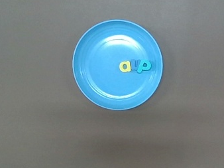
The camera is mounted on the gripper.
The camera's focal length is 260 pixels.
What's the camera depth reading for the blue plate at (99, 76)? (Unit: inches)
Roughly 22.9 inches.
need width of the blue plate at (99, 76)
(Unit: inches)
7.8 inches wide.
